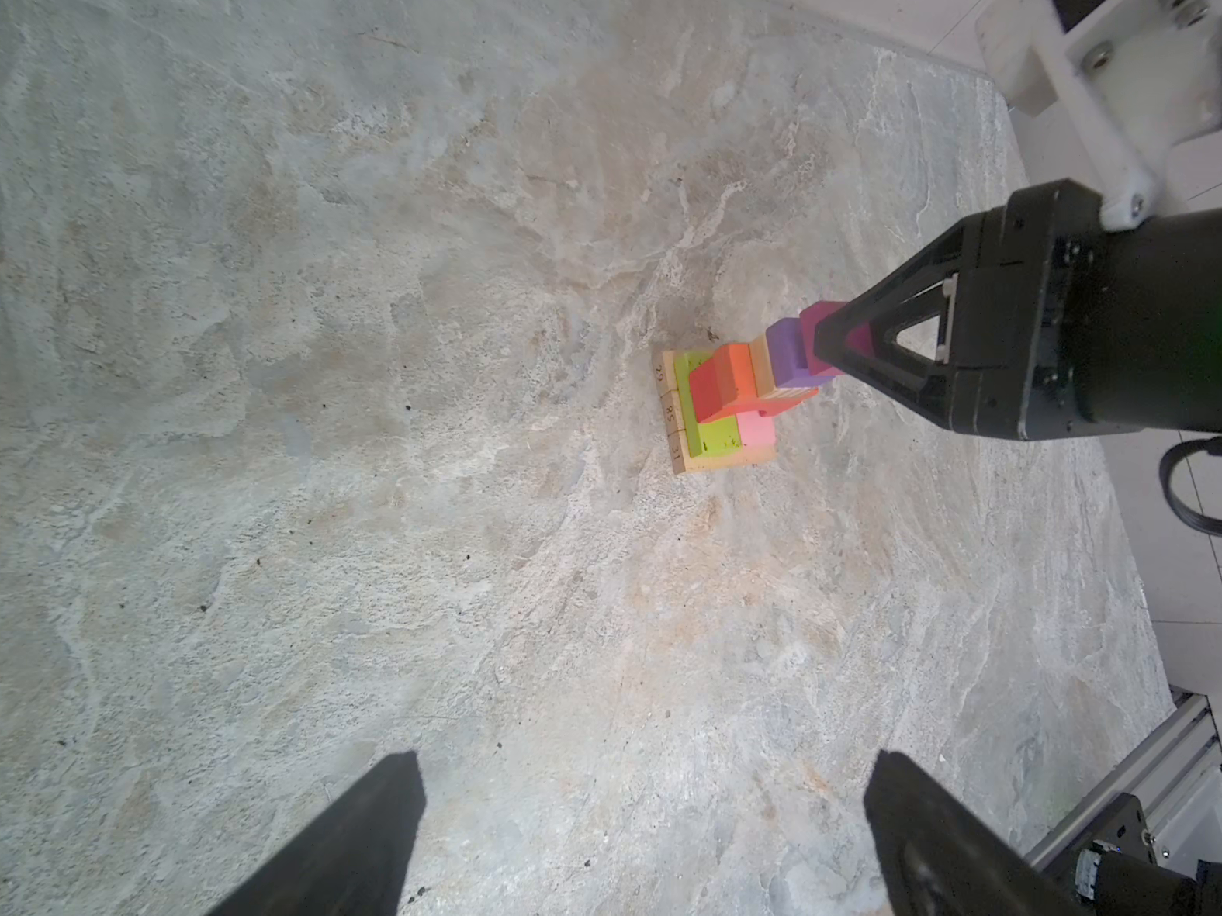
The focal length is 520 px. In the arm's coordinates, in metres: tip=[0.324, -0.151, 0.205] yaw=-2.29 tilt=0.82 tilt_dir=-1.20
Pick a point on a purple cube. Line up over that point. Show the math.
Purple cube: at (790, 358)
Spot straight below the gripper: (468, 677)
Gap right in the image ~ 0.132 m
Gap up in the image ~ 0.148 m
Image right, in the arm's axes = (cos(yaw), sin(yaw)) = (cos(-2.29), sin(-2.29)) = (-0.659, -0.752)
Image up, in the arm's axes = (-sin(yaw), cos(yaw)) = (0.752, -0.659)
Move = gap right * image right + gap up * image up = 0.132 * (-0.659, -0.752) + 0.148 * (0.752, -0.659) = (0.024, -0.197) m
Goal = tip + move = (0.324, -0.151) + (0.024, -0.197) = (0.348, -0.348) m
Distance to move = sqrt(0.024**2 + (-0.197)**2) = 0.198 m
Lined up to begin with (within 0.02 m)? 0.198 >= 0.02, so no
